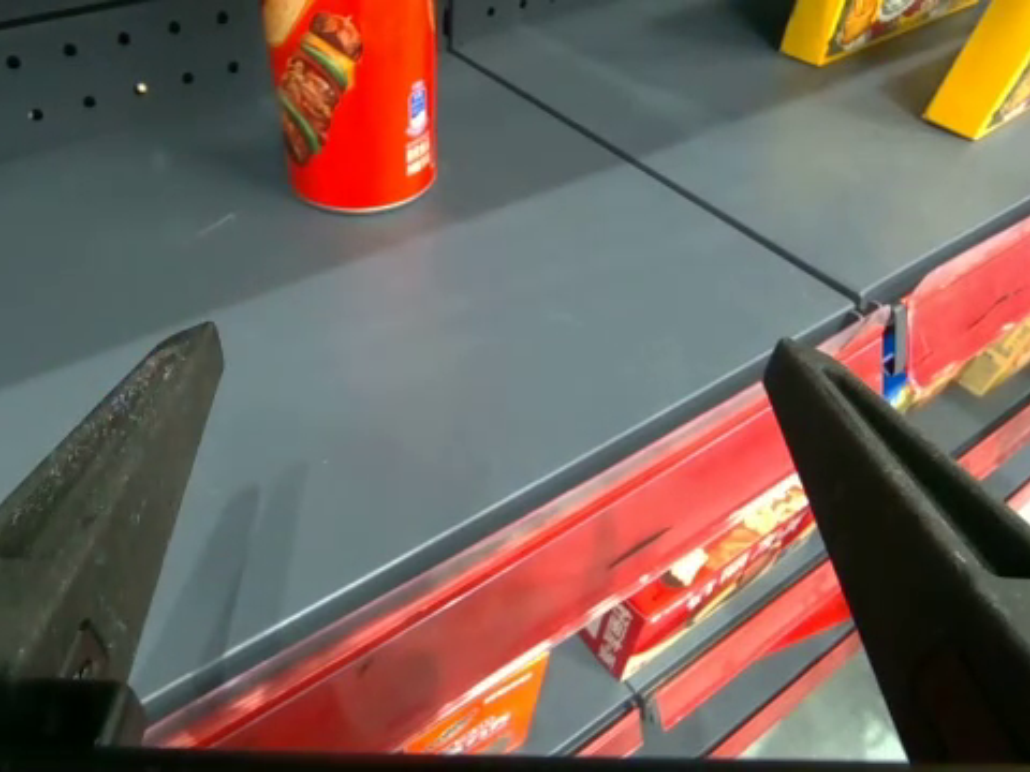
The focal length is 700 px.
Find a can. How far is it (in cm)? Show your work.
Pixel: (355, 46)
Endpoints: (280, 106), (434, 106)
Size in the image = 434 - 280 = 154 px
Physical size ≈ 6.7 cm
Distance = focal length * physical size / size in the image = 700 * 6.7 / 154 = 30.5 cm
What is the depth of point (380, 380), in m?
0.247
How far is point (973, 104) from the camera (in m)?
0.348
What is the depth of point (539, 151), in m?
0.353
